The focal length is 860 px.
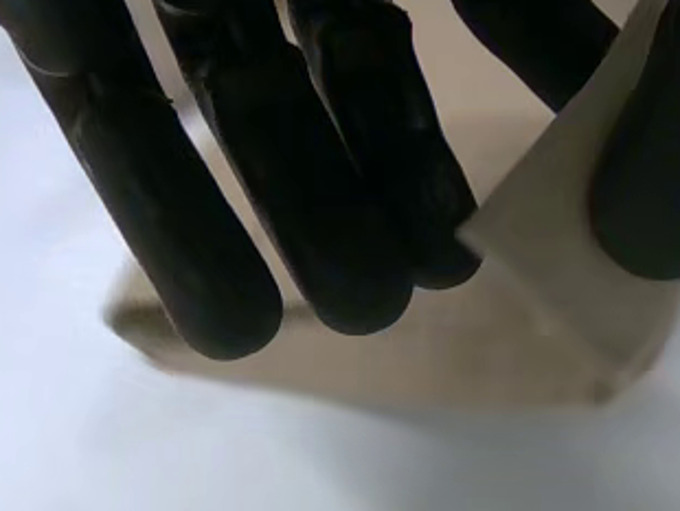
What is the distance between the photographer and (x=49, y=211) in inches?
16.00

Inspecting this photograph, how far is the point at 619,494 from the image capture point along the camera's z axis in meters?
0.210

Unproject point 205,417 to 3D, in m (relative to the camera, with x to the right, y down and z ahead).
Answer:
(-0.043, 0.053, 0.284)

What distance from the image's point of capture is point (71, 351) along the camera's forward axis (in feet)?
1.112

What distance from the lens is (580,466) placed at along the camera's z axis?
21.8 centimetres

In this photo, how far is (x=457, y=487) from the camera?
23.0cm

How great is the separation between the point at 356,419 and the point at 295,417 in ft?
0.071

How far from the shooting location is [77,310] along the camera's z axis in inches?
13.82

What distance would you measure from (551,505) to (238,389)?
0.373 ft

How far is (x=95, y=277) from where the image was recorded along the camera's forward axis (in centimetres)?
35.6

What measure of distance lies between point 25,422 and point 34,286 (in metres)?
0.071

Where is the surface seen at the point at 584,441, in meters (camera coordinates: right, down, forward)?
(0.065, 0.050, 0.221)

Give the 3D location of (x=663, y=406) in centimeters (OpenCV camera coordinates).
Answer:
(8.5, 4.0, 21.7)

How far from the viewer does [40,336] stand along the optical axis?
356 mm

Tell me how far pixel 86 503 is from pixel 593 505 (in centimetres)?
16.9

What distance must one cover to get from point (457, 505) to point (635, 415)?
0.054 metres

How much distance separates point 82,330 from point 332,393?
124 mm

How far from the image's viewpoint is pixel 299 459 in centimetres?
25.7
